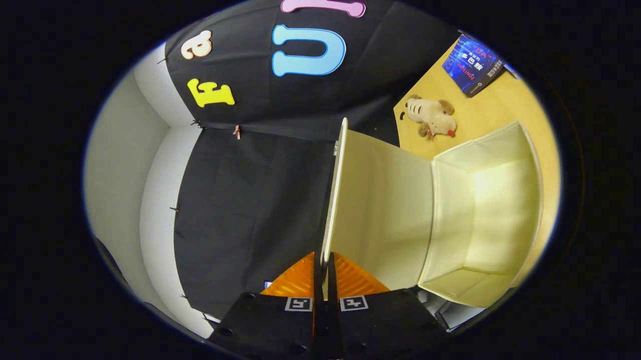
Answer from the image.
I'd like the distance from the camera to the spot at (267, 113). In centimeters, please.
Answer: 83.6 cm
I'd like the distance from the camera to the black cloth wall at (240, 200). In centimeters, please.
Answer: 85.1 cm
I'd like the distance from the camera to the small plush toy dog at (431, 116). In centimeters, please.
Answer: 37.8 cm
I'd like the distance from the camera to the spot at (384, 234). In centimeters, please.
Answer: 19.0 cm
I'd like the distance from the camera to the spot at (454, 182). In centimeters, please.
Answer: 22.7 cm
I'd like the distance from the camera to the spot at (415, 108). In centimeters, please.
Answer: 44.5 cm
